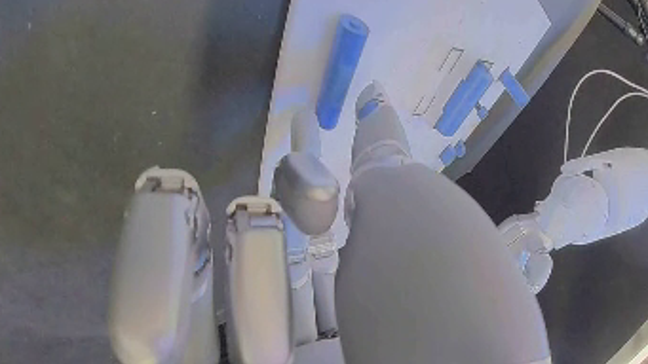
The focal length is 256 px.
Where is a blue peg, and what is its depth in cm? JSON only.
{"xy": [343, 71], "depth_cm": 11.1}
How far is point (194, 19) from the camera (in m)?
0.072
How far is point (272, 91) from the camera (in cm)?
11.6
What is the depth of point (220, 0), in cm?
7.3
